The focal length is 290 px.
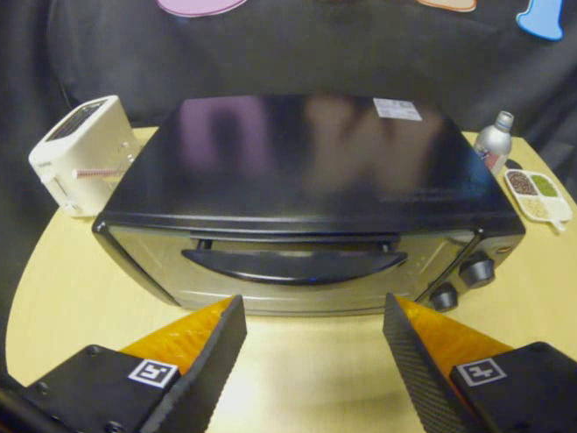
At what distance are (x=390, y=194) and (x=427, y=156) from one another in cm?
6.9

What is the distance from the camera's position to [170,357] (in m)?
0.09

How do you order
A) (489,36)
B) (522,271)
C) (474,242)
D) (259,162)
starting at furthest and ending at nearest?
(489,36), (522,271), (259,162), (474,242)

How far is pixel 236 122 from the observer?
0.898 feet

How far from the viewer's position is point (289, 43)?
51.2 cm

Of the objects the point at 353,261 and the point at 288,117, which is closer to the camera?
the point at 353,261

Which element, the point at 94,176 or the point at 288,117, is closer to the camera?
the point at 288,117

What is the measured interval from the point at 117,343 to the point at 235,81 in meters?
0.65

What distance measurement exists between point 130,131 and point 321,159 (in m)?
0.53

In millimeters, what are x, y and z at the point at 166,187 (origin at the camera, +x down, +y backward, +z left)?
(-24, -211, 96)

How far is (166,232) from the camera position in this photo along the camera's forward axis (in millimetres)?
182

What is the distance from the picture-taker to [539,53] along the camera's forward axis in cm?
38.1

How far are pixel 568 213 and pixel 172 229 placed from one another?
0.67m

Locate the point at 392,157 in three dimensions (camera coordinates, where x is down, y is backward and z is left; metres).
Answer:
(-0.056, -0.221, -0.086)

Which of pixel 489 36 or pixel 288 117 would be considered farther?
pixel 489 36

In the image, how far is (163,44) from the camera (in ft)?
1.74

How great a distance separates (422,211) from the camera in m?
0.18

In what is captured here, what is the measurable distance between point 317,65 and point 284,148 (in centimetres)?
45.0

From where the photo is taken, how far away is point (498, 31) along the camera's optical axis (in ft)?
1.24

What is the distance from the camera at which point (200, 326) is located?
0.385ft

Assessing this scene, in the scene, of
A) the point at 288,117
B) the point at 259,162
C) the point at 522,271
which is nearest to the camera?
the point at 259,162

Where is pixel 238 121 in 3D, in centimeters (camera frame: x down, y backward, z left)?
(-10.9, -27.5, 5.3)

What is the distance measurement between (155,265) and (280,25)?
57.0 centimetres
